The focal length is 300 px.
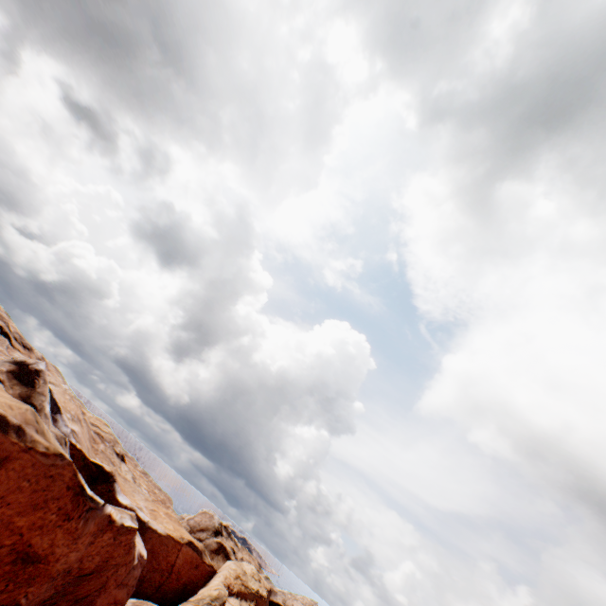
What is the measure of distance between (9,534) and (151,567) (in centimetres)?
2527

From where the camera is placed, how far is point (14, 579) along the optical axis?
1059cm

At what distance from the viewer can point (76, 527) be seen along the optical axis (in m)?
11.7

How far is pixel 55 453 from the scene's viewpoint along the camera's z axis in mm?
10016

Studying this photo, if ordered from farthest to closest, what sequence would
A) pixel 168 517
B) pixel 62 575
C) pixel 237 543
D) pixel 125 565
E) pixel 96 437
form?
pixel 237 543, pixel 96 437, pixel 168 517, pixel 125 565, pixel 62 575

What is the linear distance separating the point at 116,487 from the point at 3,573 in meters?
21.1

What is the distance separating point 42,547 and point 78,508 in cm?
137

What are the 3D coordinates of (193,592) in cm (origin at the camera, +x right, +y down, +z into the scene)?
(-1099, 2906, 3044)

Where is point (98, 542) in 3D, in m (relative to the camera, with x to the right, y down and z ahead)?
(-9.42, 11.04, 13.99)

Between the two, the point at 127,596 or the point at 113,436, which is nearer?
the point at 127,596

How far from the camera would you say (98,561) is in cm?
1467

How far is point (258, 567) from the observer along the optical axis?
58906mm

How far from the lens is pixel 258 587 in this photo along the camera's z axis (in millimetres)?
34531

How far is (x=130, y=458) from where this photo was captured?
61094 mm

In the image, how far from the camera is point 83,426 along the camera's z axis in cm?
3378

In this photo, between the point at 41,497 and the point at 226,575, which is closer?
the point at 41,497

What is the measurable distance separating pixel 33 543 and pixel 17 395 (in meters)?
14.8

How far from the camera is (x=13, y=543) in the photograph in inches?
386

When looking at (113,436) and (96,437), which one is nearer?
(96,437)

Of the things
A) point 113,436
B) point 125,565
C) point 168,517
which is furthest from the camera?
point 113,436

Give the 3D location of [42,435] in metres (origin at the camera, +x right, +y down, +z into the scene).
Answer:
(-8.60, 4.35, 9.98)

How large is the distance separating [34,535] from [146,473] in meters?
62.5

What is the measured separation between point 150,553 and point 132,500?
548 cm
